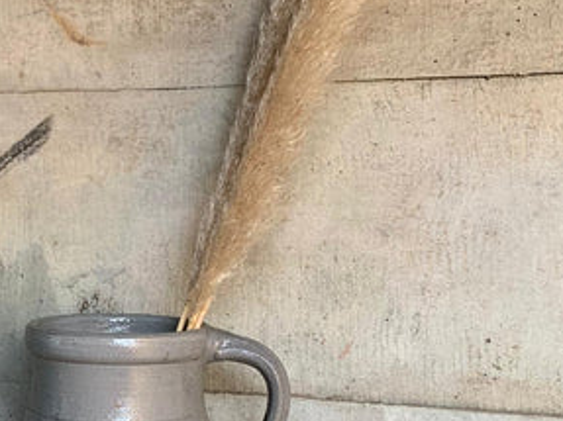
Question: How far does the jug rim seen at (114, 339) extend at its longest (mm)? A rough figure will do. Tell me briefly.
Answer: Around 113 millimeters, longest side.

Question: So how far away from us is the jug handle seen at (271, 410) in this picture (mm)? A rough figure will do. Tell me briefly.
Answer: 858 millimeters or so.

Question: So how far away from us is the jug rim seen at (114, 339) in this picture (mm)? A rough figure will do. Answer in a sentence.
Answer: The depth is 800 millimeters.

